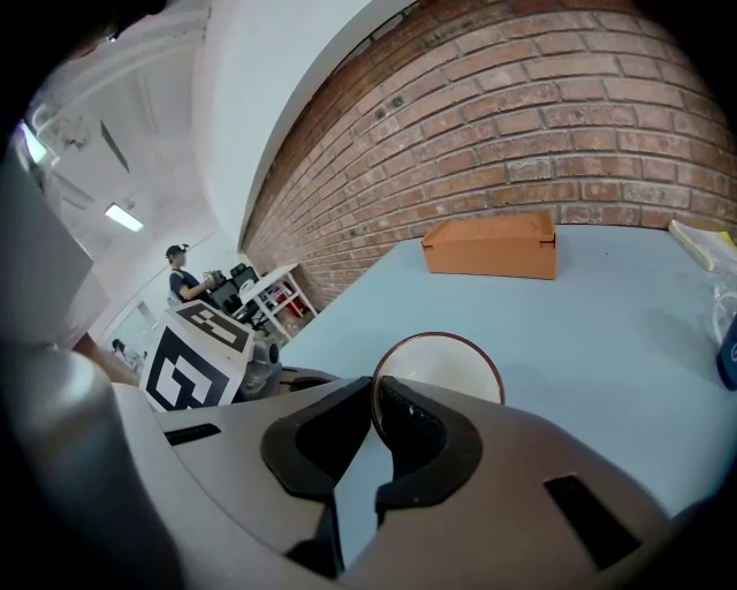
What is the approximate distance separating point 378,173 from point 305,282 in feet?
4.683

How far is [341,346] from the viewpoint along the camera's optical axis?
30.8 centimetres

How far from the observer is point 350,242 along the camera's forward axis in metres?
0.869

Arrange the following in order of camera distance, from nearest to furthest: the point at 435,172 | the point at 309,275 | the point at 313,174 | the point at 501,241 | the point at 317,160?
1. the point at 501,241
2. the point at 435,172
3. the point at 317,160
4. the point at 313,174
5. the point at 309,275

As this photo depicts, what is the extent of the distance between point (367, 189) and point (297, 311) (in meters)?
2.082

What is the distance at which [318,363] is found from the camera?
0.293 meters

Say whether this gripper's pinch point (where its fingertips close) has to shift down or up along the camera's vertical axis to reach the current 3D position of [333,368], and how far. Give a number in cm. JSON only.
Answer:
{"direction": "down", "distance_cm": 7.0}

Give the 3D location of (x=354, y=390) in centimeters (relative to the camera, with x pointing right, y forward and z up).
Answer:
(-1.3, 8.7, -5.2)

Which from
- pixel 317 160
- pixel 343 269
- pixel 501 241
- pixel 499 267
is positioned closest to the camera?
pixel 501 241

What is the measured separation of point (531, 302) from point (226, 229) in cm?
400.1

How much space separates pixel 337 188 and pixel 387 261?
0.431 meters

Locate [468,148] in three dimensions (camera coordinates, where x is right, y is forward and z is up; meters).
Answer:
(0.232, 0.337, 0.373)

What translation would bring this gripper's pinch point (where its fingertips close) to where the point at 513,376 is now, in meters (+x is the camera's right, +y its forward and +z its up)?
(0.149, 0.038, -0.033)

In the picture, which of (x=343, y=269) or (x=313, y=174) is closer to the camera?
(x=313, y=174)

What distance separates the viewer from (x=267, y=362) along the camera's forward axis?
122 millimetres

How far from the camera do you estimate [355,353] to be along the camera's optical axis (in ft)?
0.913

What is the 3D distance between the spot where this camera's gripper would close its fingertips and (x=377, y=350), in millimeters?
161

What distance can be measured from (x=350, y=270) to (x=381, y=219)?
1.455ft

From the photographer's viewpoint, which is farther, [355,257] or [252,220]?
[252,220]

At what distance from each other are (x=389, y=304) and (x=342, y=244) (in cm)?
67.9

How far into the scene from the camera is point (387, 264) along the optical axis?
20.76 inches

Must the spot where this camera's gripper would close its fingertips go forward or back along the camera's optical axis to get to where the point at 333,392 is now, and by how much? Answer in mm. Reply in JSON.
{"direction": "back", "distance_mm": 23}

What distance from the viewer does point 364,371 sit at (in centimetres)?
24.0

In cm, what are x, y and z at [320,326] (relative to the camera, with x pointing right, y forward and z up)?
(-13.3, 39.5, -7.8)

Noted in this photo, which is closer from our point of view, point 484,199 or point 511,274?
point 511,274

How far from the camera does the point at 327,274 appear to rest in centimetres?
127.4

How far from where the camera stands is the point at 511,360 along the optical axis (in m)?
0.159
